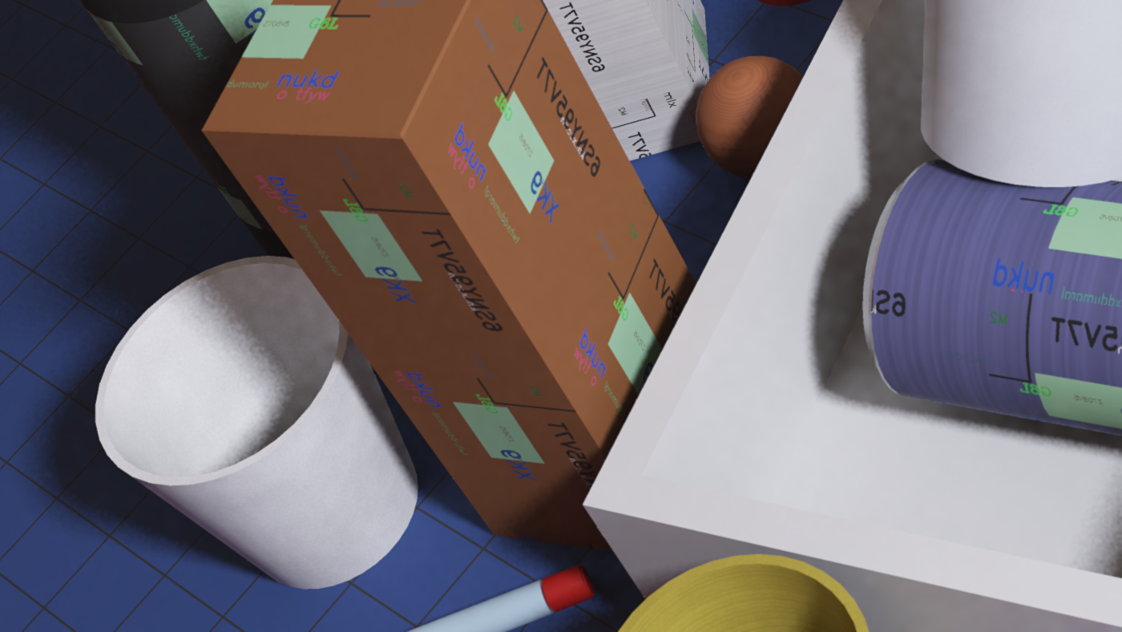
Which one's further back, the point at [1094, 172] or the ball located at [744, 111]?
The ball located at [744, 111]

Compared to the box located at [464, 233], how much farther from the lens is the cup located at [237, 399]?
About 18.3 centimeters

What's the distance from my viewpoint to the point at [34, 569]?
About 89.2 centimeters

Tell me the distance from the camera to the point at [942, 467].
About 76.8 centimeters

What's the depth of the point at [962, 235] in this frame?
About 72.4 centimeters

